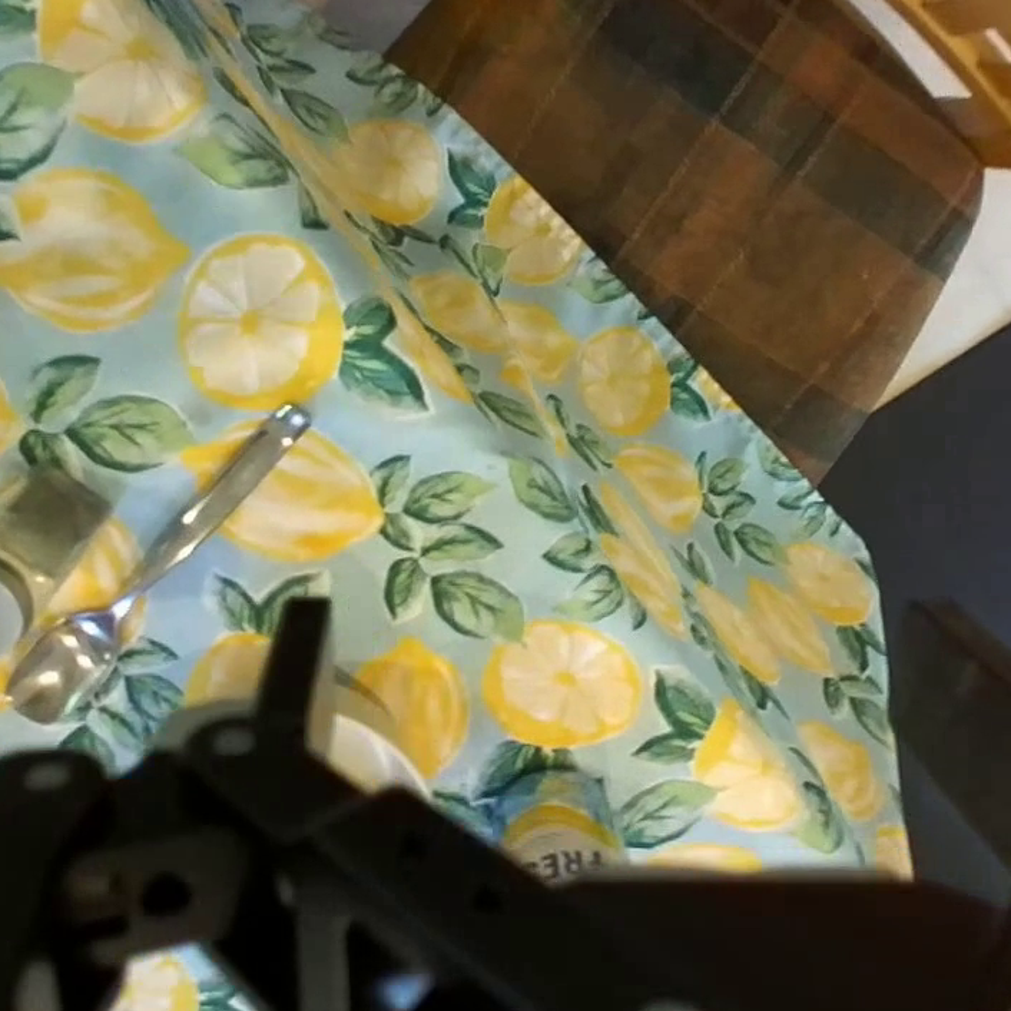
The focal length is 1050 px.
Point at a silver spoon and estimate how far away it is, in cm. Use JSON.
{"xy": [57, 670], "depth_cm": 49.5}
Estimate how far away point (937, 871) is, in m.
1.340
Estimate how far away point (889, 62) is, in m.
0.691
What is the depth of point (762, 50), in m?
0.686
